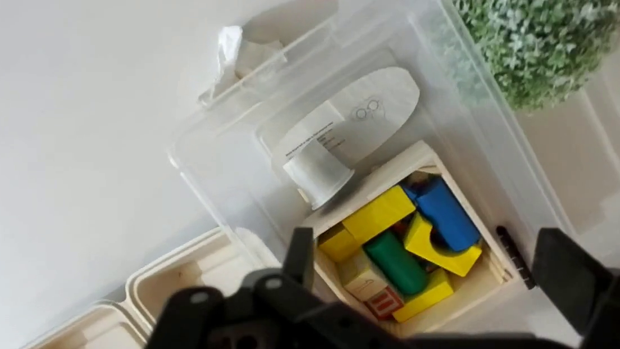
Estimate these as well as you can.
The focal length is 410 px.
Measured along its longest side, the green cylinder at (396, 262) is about 7 cm.
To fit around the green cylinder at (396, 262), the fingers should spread 3 cm.
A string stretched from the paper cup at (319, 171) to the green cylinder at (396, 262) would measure 11 cm.
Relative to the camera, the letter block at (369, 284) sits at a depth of 36 cm.
